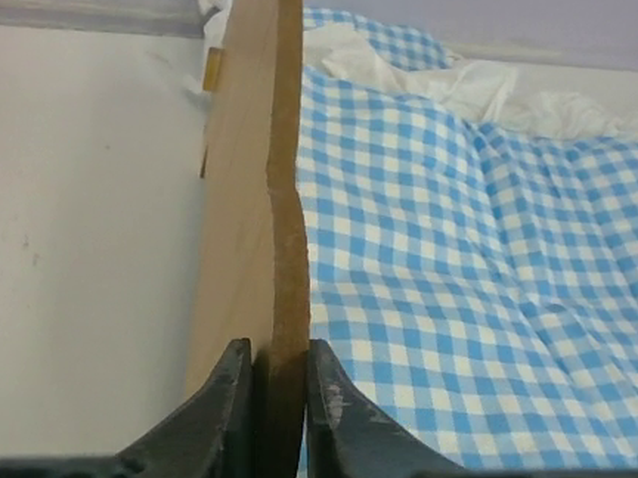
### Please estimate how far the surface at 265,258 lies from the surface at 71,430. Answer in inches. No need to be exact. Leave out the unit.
10

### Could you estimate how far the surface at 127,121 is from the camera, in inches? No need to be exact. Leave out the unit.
19

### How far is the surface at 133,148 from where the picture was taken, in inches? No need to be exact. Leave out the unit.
19

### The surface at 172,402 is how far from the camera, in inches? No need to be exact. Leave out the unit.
14

